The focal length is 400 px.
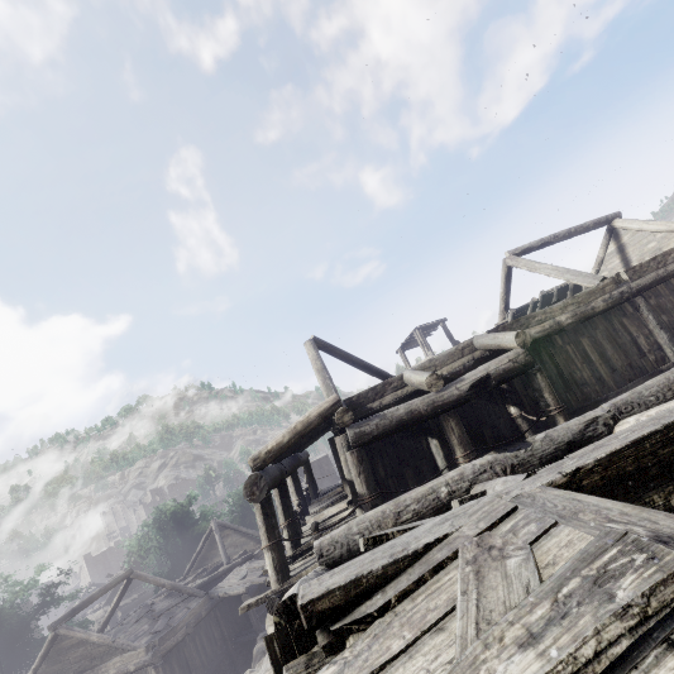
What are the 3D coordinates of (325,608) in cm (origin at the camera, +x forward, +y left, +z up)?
(297, 8, -203)

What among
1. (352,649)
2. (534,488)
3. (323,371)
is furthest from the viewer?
(323,371)

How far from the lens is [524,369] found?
9.05 meters

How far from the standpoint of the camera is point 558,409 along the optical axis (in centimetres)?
876

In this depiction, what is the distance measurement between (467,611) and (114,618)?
180 feet

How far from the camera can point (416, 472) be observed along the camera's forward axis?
10.7 m

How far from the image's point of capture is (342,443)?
1096 cm

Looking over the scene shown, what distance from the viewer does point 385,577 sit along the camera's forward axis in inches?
119

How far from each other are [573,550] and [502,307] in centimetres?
1828

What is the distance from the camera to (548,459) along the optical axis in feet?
17.1

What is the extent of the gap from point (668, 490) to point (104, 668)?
86.3ft

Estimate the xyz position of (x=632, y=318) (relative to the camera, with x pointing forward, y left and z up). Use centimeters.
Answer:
(1154, -862, 52)

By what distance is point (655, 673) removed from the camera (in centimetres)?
129

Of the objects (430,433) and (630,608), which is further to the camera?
(430,433)

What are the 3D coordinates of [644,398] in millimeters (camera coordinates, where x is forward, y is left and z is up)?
(5413, -4224, -868)

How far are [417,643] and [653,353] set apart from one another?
12.4m

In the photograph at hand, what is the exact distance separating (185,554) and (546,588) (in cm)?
4836

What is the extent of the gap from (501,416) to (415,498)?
6.75 m

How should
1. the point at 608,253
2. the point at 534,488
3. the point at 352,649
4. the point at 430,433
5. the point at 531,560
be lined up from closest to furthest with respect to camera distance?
the point at 531,560, the point at 352,649, the point at 534,488, the point at 430,433, the point at 608,253

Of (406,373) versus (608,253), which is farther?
(608,253)

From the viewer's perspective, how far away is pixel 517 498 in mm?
3127

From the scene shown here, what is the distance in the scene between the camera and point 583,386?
1108cm

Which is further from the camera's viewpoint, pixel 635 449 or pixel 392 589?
pixel 635 449
